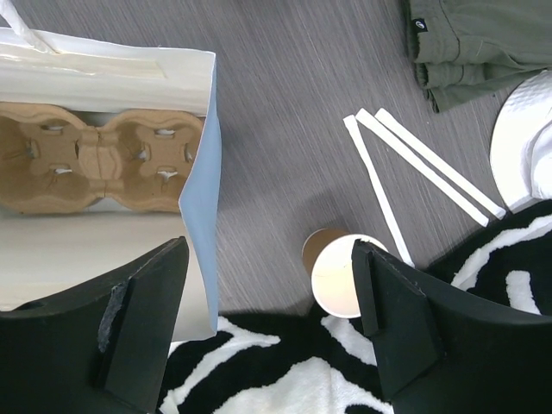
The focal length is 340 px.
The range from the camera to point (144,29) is 35 cm.
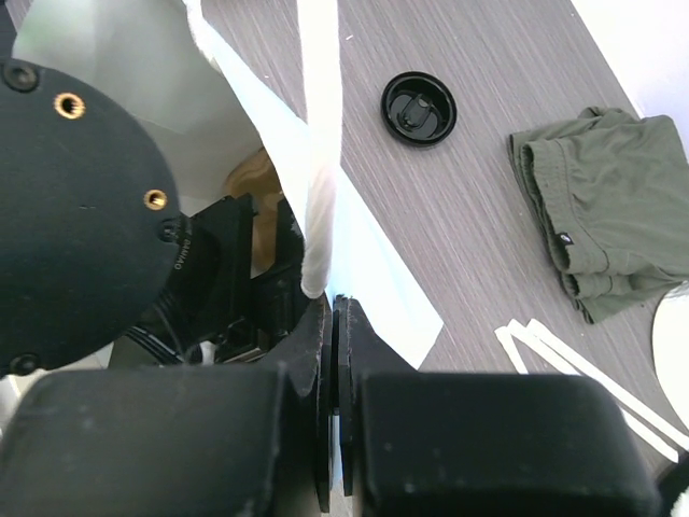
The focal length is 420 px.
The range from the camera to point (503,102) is 54 cm.
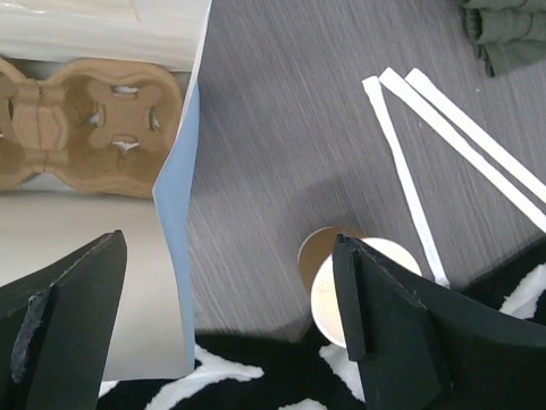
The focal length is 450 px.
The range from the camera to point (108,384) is 40 cm.
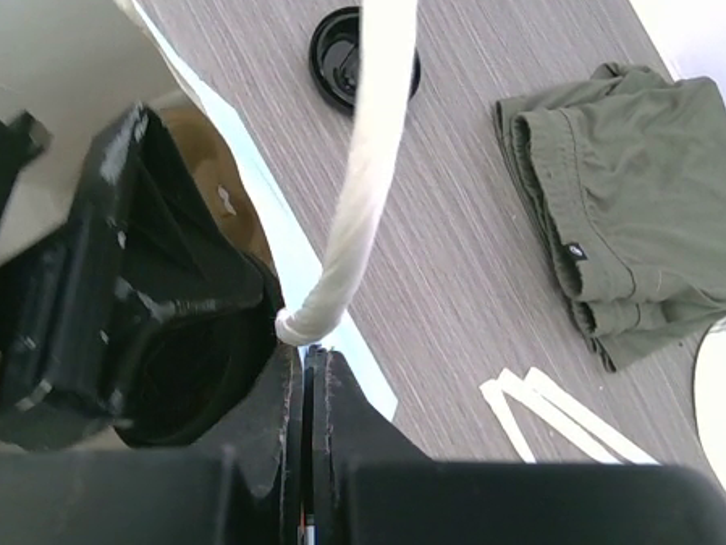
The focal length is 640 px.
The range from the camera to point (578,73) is 61 cm.
